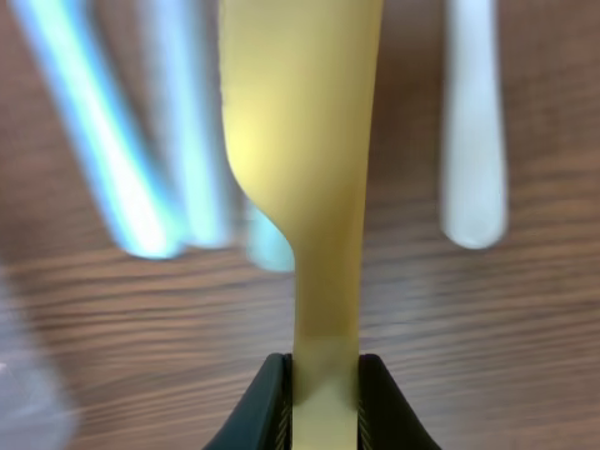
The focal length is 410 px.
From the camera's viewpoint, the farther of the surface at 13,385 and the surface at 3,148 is the surface at 13,385.
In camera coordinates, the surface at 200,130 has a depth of 152 mm.
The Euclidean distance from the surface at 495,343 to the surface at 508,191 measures 73 mm.
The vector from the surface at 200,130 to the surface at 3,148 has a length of 84 mm.
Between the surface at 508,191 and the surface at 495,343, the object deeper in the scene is the surface at 495,343.
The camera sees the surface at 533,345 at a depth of 177 mm.
